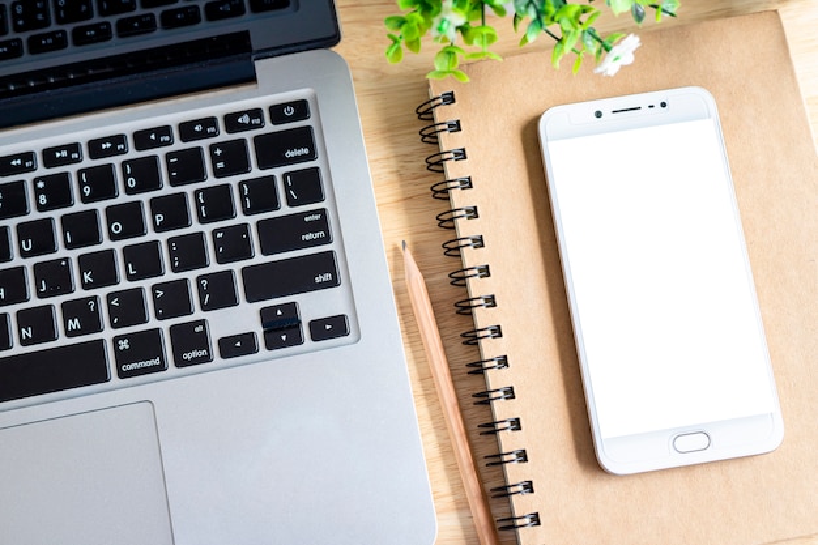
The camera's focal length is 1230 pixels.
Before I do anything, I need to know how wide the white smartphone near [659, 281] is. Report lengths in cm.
The white smartphone near [659, 281]: about 7.8 cm.
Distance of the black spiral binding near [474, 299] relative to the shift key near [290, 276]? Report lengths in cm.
About 8.1 cm apart.
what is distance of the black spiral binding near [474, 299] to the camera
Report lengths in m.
The depth is 0.532 m.
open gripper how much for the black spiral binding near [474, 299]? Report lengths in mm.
Around 17 mm across.
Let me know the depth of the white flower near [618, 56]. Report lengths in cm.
Somewhere near 49.2 cm.
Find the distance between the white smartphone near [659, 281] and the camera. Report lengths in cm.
Looks like 52.6 cm.
